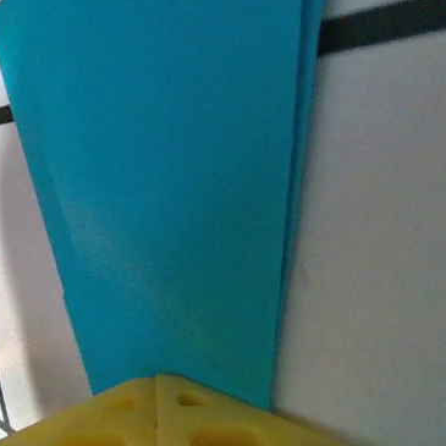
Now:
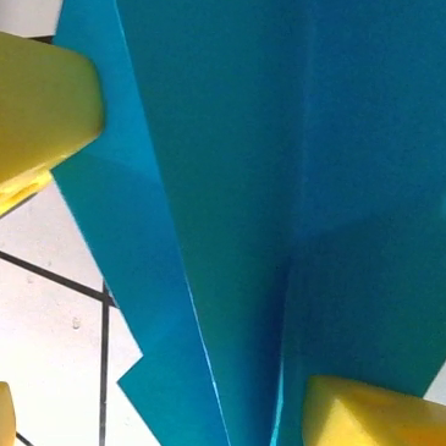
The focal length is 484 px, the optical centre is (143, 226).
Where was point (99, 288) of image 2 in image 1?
[2, 417]
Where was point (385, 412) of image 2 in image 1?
on the gripper
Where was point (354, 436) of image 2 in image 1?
on the gripper
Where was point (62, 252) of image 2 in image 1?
out of view
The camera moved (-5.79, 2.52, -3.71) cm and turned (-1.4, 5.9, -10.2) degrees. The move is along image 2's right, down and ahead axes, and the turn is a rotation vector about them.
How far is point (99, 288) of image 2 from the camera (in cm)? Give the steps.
Same point in image 1: (2, 417)
Lens distortion: small
With the camera's turn undone = (2, 417) rotated by (1.4, -5.9, 10.2) degrees = (-84, 378)
Parallax in x = -84 − 99 = -183 px
Pixels from centre = -84 − 143 = -227 px
Depth = (focal length × move right − pixels from centre × move ahead) ÷ parallax = (484 × (-5.79) − (-227) × (-3.71)) ÷ (-183) = (-2802.36 − 842.17) ÷ (-183) = -3644.53 ÷ (-183) = 19.9 cm
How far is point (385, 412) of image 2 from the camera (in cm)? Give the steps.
Same point in image 1: it moves with the camera, so can't triangulate
Depth ≈ 7.2 cm
